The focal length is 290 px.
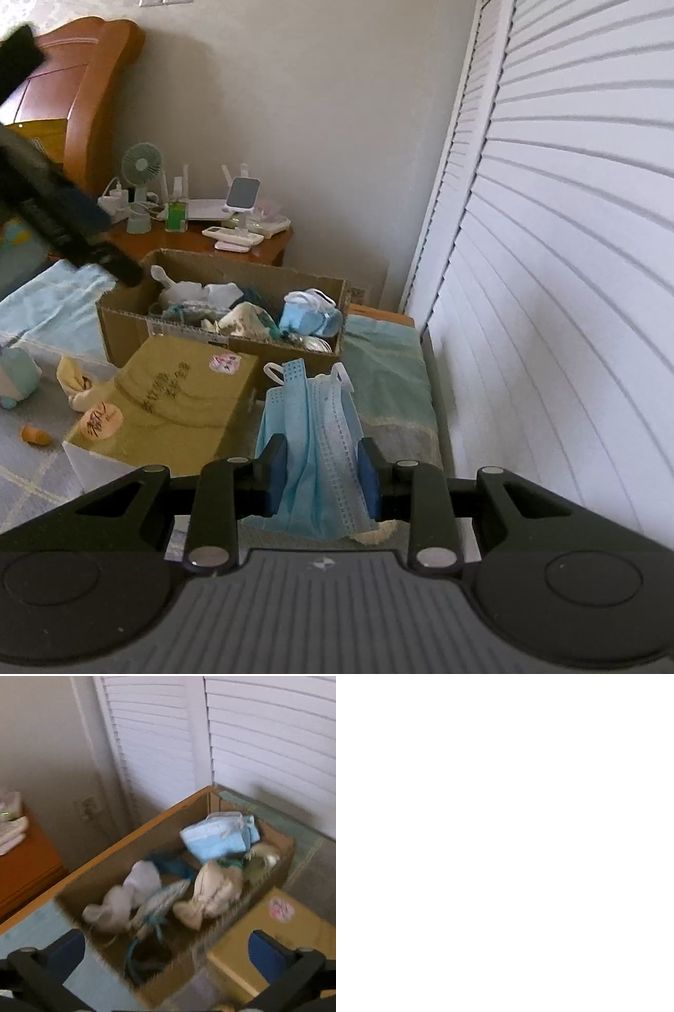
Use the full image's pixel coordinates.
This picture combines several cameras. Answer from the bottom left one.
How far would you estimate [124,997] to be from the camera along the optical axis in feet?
0.822

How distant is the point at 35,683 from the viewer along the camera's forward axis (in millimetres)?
650

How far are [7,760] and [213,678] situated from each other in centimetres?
61.4

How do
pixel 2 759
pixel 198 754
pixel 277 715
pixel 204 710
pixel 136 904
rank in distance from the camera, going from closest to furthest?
pixel 136 904 < pixel 277 715 < pixel 204 710 < pixel 198 754 < pixel 2 759

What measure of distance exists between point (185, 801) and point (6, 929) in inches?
13.45

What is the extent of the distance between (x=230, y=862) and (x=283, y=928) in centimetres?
9.5

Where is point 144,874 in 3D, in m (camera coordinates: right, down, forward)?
(-0.025, 0.032, 0.305)

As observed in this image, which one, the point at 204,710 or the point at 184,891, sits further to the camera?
the point at 204,710

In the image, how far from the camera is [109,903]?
281 mm

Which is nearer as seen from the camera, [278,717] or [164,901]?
[164,901]

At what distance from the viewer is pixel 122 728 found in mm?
766

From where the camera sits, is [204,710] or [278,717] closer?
[278,717]

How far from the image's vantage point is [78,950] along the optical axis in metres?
0.117

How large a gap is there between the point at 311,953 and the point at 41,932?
32.3 cm

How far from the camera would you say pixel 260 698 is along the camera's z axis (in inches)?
13.82

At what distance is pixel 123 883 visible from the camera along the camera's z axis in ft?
0.995

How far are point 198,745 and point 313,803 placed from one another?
23.4 centimetres

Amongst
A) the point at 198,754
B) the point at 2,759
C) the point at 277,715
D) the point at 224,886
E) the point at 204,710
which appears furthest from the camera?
the point at 2,759

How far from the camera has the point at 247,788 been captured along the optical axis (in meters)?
0.473

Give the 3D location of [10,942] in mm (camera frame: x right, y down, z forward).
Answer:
(-205, 124, 314)

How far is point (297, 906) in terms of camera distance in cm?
23.1

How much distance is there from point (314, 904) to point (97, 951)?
0.235 metres

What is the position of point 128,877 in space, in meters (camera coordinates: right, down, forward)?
(-0.042, 0.036, 0.303)
